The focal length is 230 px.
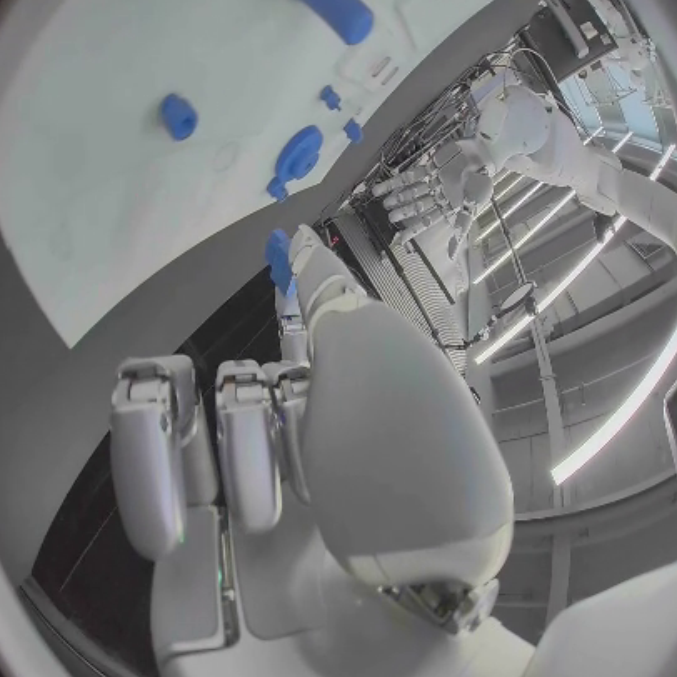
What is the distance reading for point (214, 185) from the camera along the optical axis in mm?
152

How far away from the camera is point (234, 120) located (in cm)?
11.1

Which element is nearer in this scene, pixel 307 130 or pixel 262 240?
pixel 307 130

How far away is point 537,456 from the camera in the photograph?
1.956 metres

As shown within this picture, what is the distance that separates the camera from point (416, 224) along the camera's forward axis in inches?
13.71

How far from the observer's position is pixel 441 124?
0.523m

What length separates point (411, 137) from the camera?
21.81 inches

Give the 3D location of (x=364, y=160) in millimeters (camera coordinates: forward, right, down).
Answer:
(512, 65, -369)

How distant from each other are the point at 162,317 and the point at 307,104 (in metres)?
0.260

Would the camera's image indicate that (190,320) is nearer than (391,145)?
Yes

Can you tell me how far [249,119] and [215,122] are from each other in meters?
0.029

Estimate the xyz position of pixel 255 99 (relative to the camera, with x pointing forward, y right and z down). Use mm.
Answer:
(109, -55, -124)

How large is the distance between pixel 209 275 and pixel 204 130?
225mm

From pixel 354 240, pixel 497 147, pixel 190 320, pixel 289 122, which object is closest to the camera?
pixel 289 122

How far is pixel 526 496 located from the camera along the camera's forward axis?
1.808m

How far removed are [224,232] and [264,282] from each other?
649 millimetres

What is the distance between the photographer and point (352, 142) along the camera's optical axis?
0.335m

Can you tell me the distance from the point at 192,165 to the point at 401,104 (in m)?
0.393

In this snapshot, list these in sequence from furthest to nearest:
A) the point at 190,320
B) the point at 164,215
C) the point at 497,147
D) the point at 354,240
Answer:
the point at 354,240 → the point at 190,320 → the point at 497,147 → the point at 164,215

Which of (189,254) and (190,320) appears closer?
(189,254)

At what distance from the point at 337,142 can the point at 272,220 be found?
15.0 cm

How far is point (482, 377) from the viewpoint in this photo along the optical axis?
275.0 centimetres

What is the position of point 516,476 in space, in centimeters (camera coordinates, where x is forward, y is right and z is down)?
(205.1, 217.7, 137.0)
